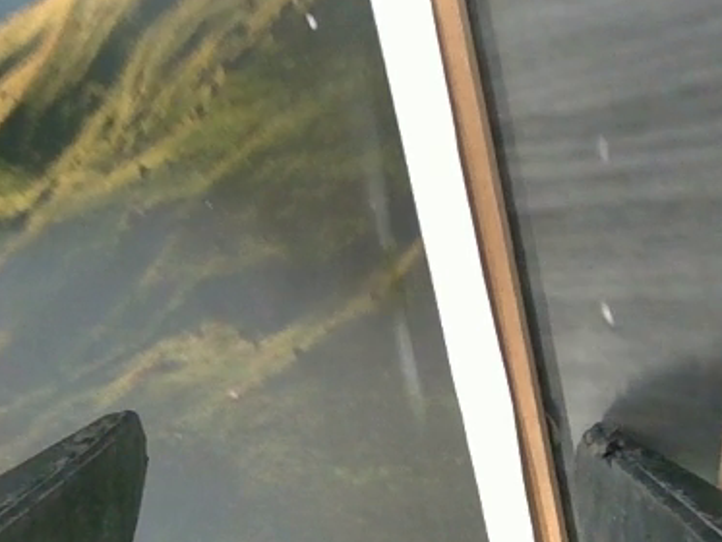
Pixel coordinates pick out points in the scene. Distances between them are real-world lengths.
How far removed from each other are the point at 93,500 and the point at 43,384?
156mm

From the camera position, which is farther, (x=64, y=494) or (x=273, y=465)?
(x=273, y=465)

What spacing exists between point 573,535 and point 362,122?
0.287 feet

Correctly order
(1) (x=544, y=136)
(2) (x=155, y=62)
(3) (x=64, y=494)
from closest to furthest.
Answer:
(3) (x=64, y=494) → (1) (x=544, y=136) → (2) (x=155, y=62)

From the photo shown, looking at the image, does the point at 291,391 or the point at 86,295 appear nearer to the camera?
the point at 291,391

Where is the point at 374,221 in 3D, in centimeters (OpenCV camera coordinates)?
(0.3, -0.9, 16.0)

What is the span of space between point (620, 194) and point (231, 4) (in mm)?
84

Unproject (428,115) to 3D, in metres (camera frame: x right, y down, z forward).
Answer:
(0.012, -0.026, 0.145)

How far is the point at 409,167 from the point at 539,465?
6.0 centimetres

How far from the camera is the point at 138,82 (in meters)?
0.190

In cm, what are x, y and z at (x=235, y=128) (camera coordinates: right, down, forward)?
(-2.6, -2.9, 17.5)

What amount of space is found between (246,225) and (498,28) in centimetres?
7.3

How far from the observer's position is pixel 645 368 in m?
0.135

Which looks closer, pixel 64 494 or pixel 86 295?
pixel 64 494

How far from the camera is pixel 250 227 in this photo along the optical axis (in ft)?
0.597

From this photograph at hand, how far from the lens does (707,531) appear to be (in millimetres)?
91

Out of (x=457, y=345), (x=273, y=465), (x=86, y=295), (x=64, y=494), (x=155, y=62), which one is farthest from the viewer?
(x=86, y=295)

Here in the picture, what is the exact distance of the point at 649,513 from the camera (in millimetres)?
108

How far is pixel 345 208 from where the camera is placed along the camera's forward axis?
0.538 ft

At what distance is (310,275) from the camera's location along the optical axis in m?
0.175

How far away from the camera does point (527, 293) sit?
145mm

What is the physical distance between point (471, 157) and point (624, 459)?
0.182ft

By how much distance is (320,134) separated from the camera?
0.162 m
